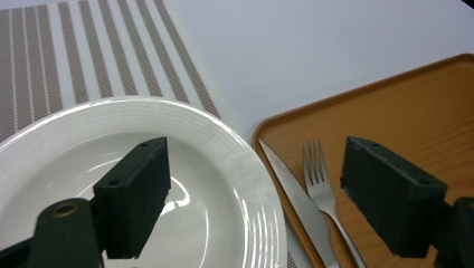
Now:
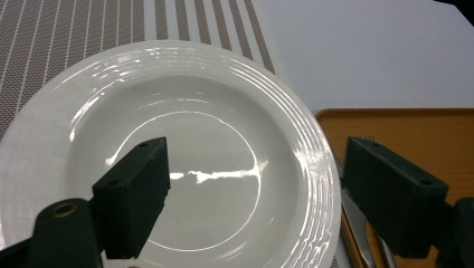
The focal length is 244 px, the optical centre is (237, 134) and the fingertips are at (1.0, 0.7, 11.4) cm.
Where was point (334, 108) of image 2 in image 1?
[278, 114]
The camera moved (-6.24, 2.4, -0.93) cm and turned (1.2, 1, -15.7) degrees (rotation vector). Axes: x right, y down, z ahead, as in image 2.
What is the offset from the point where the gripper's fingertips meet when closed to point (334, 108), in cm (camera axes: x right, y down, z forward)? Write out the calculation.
Match in image 1: (278, 114)
Lens distortion: small
Corrected for the turn = (278, 114) rotated by (-1.2, -1, 15.7) degrees = (277, 130)
Disparity in x = 277 - 334 = -57 px
Pixels from centre = 277 - 237 = 40 px
Depth = (focal length * move right - pixels from centre * move ahead) / disparity = (244 * (-6.24) - 40 * (-0.93)) / (-57) = (-1522.56 - (-37.2)) / (-57) = -1485.36 / (-57) = 26.1 cm
Right of the camera ≈ 10.5 cm
Down from the camera ≈ -2.7 cm
From the fingertips = (right, down, depth) - fingertips = (10.5, -2.7, 26.1) - (1.0, 0.7, 11.4) = (9.5, -3.4, 14.7) cm
Would the fingertips close on that exact spot? no
